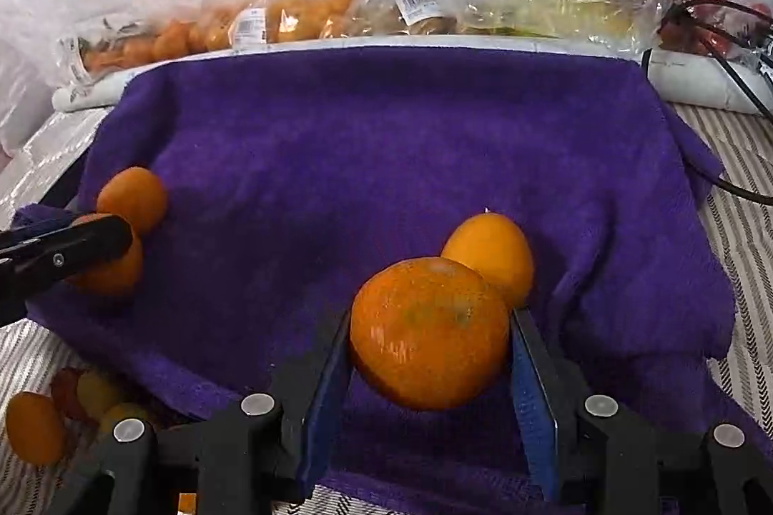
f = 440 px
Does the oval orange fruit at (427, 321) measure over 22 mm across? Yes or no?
yes

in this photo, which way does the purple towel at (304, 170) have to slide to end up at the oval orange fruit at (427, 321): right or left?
right

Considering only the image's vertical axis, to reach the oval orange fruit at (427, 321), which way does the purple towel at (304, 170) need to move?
down

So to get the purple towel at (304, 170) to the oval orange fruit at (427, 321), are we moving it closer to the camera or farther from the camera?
closer

